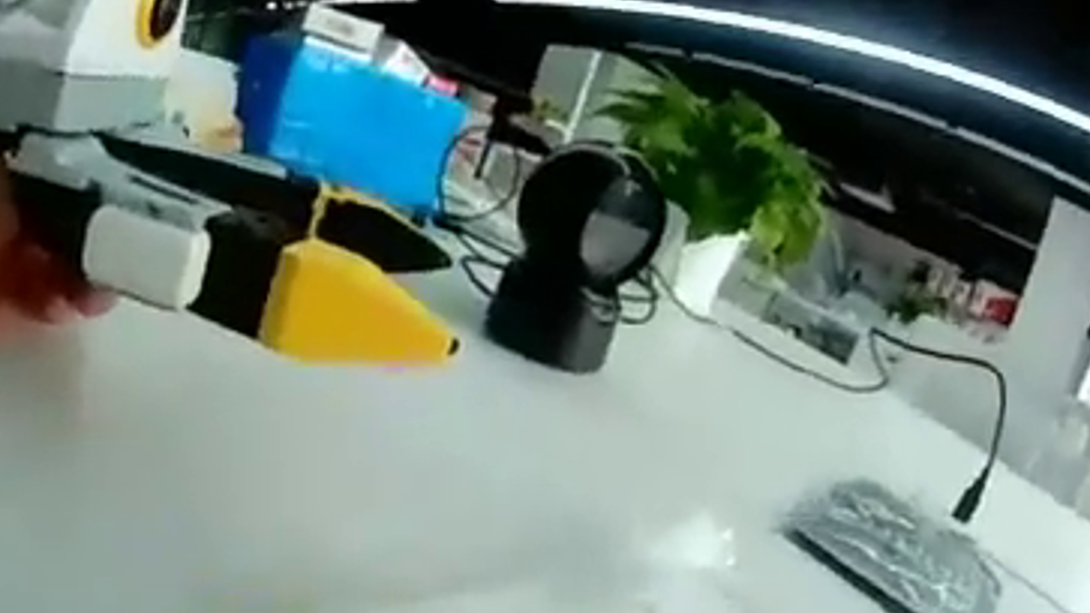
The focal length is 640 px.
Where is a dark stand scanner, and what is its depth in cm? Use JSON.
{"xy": [566, 271], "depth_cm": 37.6}
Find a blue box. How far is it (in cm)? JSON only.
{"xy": [346, 115], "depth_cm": 60.0}
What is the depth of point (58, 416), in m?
0.171
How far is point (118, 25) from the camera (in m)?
0.151
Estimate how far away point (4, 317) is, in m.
0.206
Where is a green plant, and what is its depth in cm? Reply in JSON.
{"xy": [716, 160], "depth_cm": 76.2}
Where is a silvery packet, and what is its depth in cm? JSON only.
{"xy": [911, 560], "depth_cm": 26.1}
